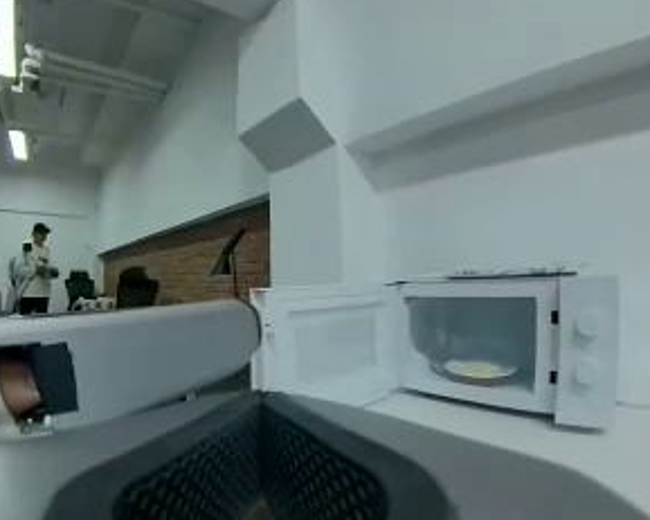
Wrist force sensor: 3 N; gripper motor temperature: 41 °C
Depth estimate for point (576,377), please. Use cm.
Approximately 48.7 cm

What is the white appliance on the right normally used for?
Heating food

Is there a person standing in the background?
Yes, a person in a dark cap is standing at the far left.

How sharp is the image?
The image is rather soft and low in resolution, with little fine detail.

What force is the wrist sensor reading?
3 N

